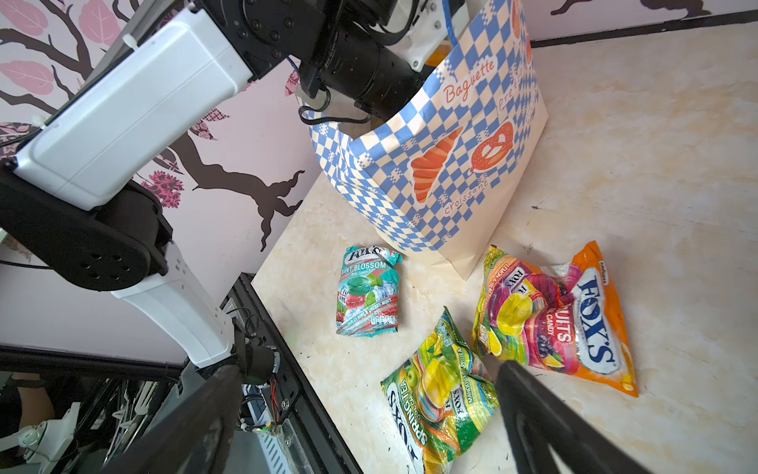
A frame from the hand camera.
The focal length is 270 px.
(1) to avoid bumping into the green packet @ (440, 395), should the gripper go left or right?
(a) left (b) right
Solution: a
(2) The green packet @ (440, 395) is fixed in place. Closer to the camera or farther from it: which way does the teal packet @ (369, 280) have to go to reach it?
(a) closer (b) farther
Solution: a
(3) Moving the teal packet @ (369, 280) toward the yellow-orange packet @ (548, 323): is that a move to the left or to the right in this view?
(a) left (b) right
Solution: b
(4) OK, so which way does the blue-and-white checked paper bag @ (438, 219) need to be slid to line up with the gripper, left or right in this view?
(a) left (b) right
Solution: a
